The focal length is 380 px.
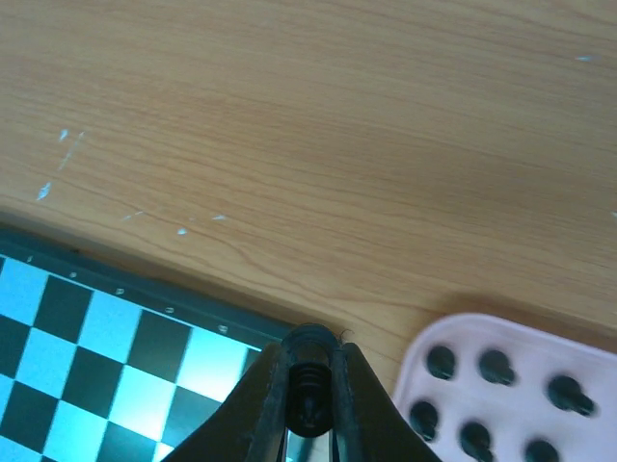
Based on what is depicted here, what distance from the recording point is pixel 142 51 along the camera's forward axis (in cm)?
23.7

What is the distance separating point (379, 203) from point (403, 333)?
0.230 feet

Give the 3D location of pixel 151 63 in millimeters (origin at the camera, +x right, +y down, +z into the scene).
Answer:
(-99, -105, 235)

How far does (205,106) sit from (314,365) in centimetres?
18.7

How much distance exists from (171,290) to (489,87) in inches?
8.00

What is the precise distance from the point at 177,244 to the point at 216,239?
0.02 meters

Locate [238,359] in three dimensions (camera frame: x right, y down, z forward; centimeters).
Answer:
(-3.6, 6.7, 19.4)

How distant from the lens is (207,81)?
22.8 centimetres

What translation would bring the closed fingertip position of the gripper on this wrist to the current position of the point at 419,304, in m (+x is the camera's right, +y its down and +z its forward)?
(0.057, 0.005, 0.102)

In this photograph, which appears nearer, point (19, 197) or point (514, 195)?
point (514, 195)

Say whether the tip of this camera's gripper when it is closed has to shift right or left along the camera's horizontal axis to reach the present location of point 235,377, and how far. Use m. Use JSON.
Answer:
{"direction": "left", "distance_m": 0.039}

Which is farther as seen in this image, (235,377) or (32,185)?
(32,185)

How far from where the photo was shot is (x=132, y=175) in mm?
231

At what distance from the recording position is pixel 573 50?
0.19 metres

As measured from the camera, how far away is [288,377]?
82 millimetres

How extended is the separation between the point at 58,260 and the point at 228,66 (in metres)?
0.15

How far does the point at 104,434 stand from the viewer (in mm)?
203

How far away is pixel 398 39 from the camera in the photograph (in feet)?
0.69

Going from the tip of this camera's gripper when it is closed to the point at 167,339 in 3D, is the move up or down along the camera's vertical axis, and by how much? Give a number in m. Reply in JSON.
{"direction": "down", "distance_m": 0.025}

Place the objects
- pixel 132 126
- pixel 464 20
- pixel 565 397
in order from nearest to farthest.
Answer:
1. pixel 565 397
2. pixel 464 20
3. pixel 132 126

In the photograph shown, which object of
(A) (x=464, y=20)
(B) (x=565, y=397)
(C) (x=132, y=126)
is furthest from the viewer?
(C) (x=132, y=126)

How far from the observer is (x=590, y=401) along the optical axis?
173 millimetres

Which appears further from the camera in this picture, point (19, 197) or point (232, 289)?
point (19, 197)

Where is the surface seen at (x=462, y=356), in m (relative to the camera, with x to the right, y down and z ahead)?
(0.077, 0.064, 0.189)

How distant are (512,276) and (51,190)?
10.93 inches

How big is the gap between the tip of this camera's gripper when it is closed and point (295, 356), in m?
0.007

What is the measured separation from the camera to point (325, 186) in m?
0.21
